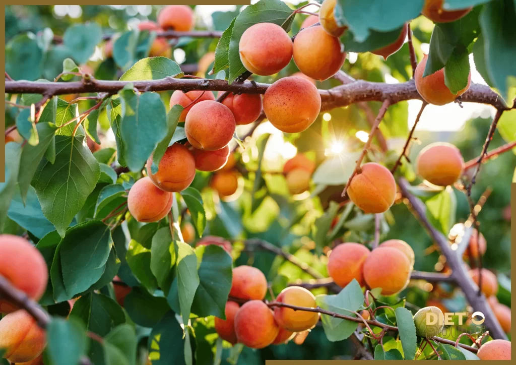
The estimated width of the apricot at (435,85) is 4.2 cm.
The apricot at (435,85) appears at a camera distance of 57.1 cm.
